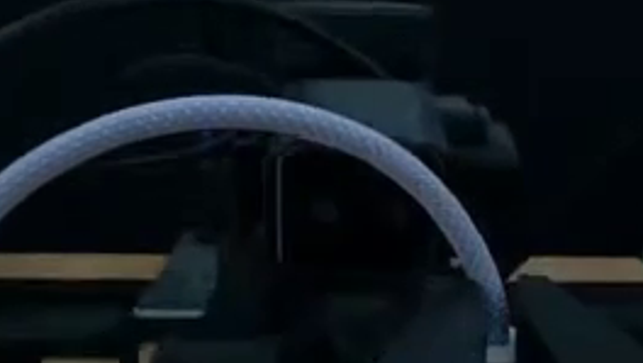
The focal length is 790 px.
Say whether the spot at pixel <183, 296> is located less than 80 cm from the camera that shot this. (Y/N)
Y
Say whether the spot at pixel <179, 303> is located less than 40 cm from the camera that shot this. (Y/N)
N
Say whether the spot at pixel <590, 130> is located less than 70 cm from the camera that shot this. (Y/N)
N
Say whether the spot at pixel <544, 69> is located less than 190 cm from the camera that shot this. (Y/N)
Y
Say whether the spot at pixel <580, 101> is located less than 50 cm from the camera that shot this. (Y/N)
N
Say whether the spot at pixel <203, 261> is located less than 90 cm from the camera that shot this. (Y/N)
Y
